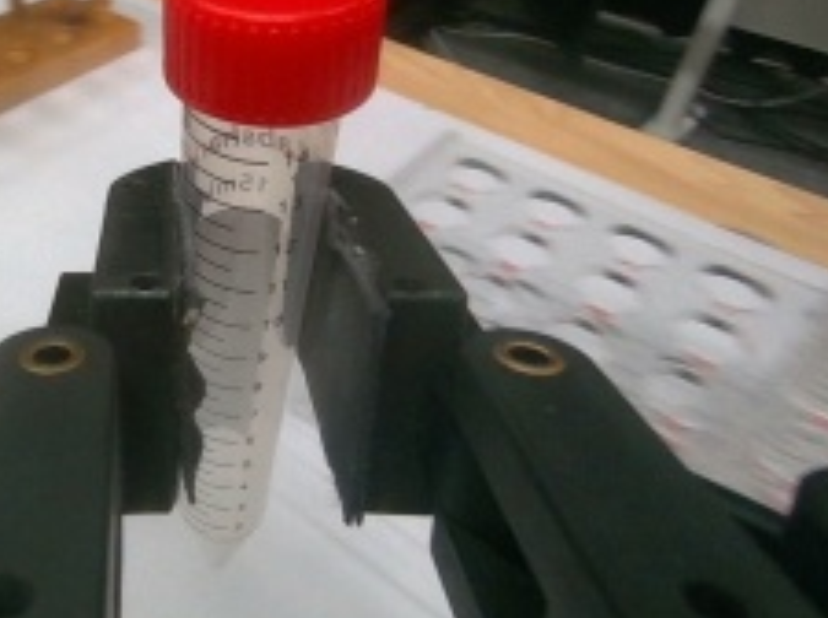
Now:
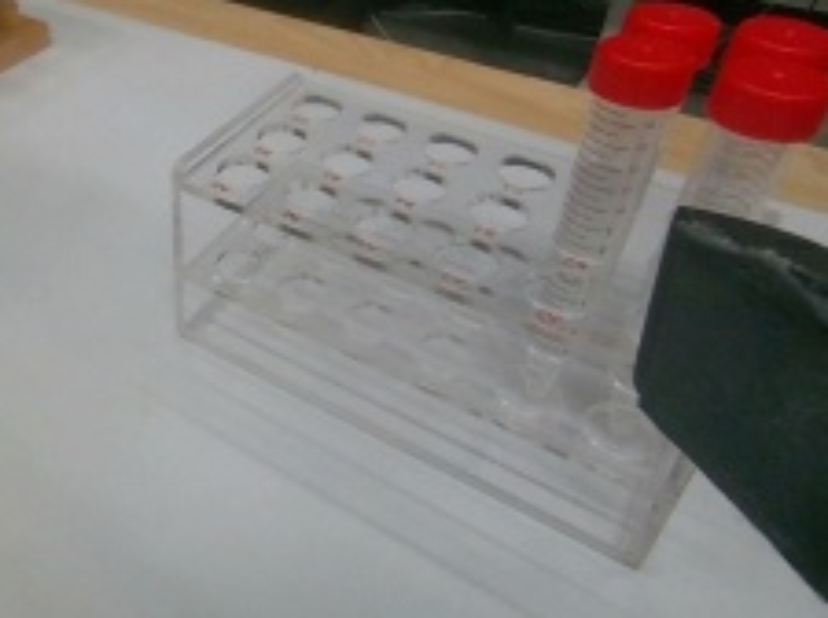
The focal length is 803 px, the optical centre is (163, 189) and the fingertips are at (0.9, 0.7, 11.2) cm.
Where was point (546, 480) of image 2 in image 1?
out of view
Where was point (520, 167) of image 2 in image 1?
[727, 279]
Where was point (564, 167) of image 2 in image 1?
[793, 291]
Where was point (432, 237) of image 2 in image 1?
[633, 359]
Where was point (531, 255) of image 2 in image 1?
[759, 400]
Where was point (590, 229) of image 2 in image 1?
out of view
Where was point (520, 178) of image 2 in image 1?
[729, 294]
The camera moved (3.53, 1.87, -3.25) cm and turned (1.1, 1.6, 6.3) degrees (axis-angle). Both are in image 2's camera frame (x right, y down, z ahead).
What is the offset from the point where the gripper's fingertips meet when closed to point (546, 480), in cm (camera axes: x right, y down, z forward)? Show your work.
In image 1: out of view, so can't triangulate
Estimated depth ≈ 23.5 cm
Right of the camera = (x - centre x) · depth / focal length = (546 - 163) · 23.5 / 803 = 11.2 cm
Down from the camera = (y - centre y) · depth / focal length = (480 - 189) · 23.5 / 803 = 8.5 cm
From the fingertips = (right, down, depth) - fingertips = (11.2, 8.5, 23.5) - (0.9, 0.7, 11.2) = (10.3, 7.8, 12.3) cm
Between the fingers? no
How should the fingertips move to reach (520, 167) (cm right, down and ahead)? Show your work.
In image 1: (727, 279)
Lens distortion: small
Without the rotation = (727, 279) rotated by (-1.1, -1.6, -6.3) degrees = (702, 233)
Parallax in x = 702 - 520 = 182 px
Pixels from centre = 702 - 163 = 539 px
Depth = (focal length · move right - pixels from centre · move ahead) / parallax = (803 · 3.53 - 539 · (-3.25)) / 182 = (2834.59 - (-1751.75)) / 182 = 4586.34 / 182 = 25.2 cm
Right of the camera = (x - centre x) · depth / focal length = (520 - 163) · 25.2 / 803 = 11.2 cm
Down from the camera = (y - centre y) · depth / focal length = (167 - 189) · 25.2 / 803 = -0.7 cm
From the fingertips = (right, down, depth) - fingertips = (11.2, -0.7, 25.2) - (0.9, 0.7, 11.2) = (10.3, -1.4, 14.0) cm
Between the fingers? no
